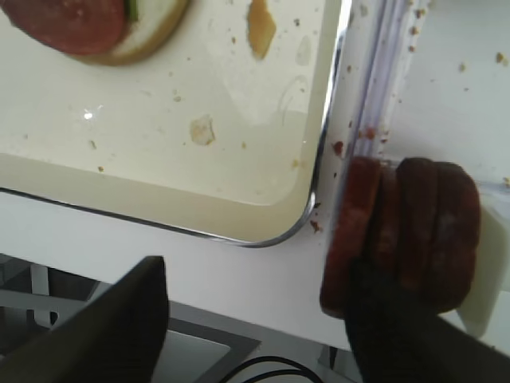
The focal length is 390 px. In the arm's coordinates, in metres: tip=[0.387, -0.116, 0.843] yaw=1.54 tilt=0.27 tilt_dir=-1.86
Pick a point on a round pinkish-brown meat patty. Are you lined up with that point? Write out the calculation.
Round pinkish-brown meat patty: pixel (75, 27)
Spot straight below the gripper: (287, 220)
Error right in the picture: about -0.086 m
Error up in the picture: about 0.076 m
Picture right, in the arm's axes = (cos(yaw), sin(yaw)) = (cos(1.54), sin(1.54)) = (0.031, 1.000)
Picture up, in the arm's axes = (-sin(yaw), cos(yaw)) = (-1.000, 0.031)
Move = error right * picture right + error up * picture up = -0.086 * (0.031, 1.000) + 0.076 * (-1.000, 0.031) = (-0.079, -0.084) m
Target = tip + move = (0.387, -0.116) + (-0.079, -0.084) = (0.308, -0.200) m
Length of the move = sqrt((-0.079)^2 + (-0.084)^2) = 0.115 m
Lined up (within 0.02 m)? 0.115 >= 0.02, so no
